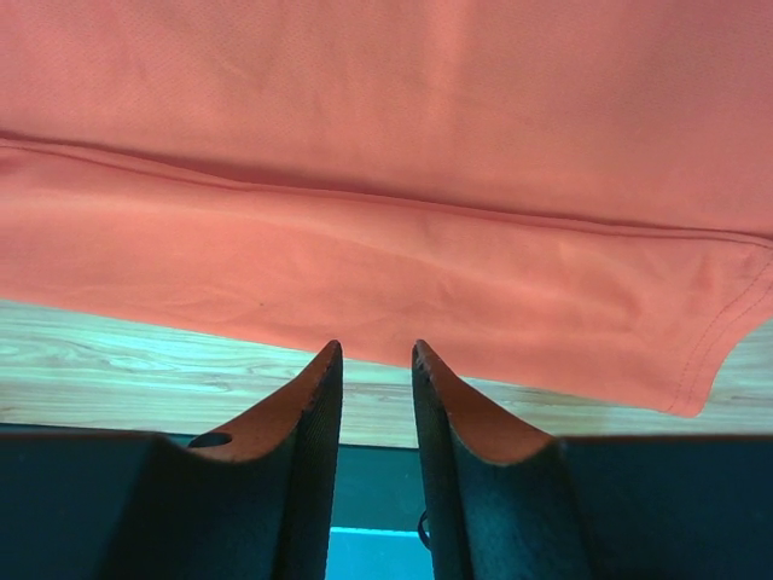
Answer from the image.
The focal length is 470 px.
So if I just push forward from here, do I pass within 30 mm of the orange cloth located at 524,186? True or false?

False

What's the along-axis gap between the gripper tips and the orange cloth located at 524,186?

8.2 cm

